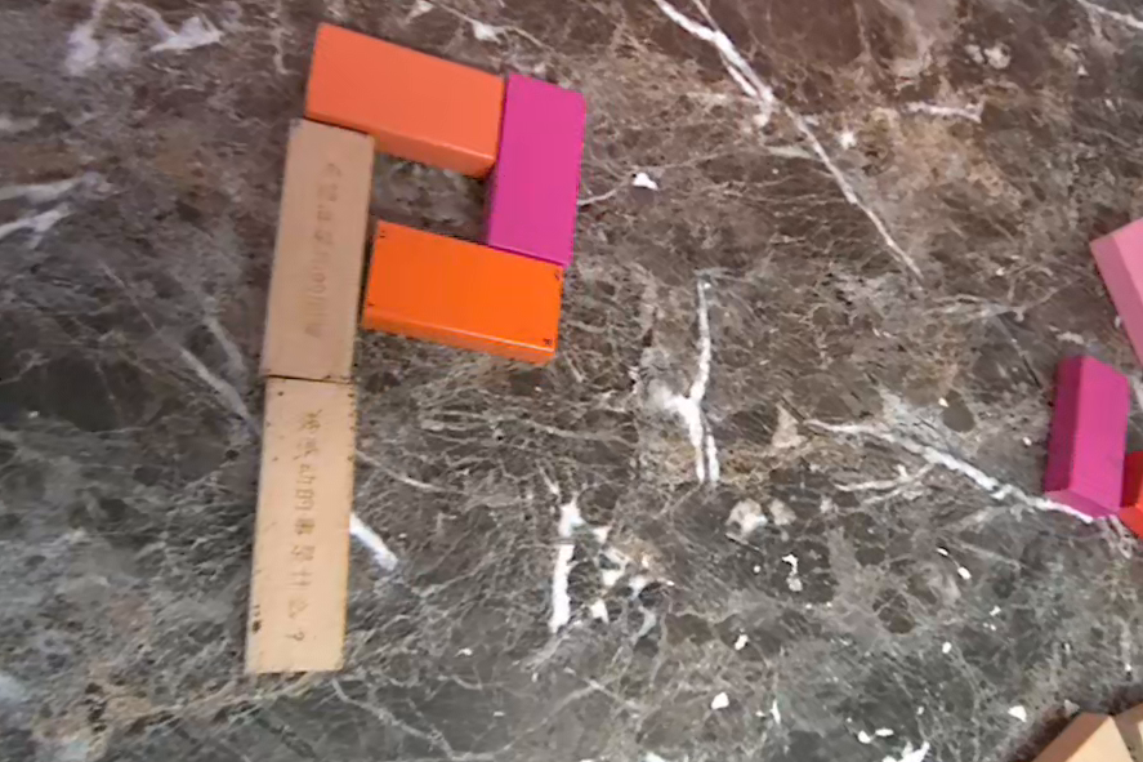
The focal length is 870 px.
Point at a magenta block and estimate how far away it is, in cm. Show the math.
Pixel: (534, 181)
Edges: (526, 256), (544, 83)
Size in the image = √((544 - 526)² + (256 - 83)²) = 174 px
Physical size ≈ 5.9 cm
Distance = focal length × physical size / size in the image = 870 × 5.9 / 174 = 29.5 cm
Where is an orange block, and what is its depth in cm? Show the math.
Pixel: (431, 106)
Edges: (310, 73), (499, 131)
Size in the image = √((499 - 310)² + (131 - 73)²) = 198 px
Physical size ≈ 6.0 cm
Distance = focal length × physical size / size in the image = 870 × 6.0 / 198 = 26.4 cm
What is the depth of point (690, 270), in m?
0.324
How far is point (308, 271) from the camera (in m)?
0.254
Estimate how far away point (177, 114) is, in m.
0.262
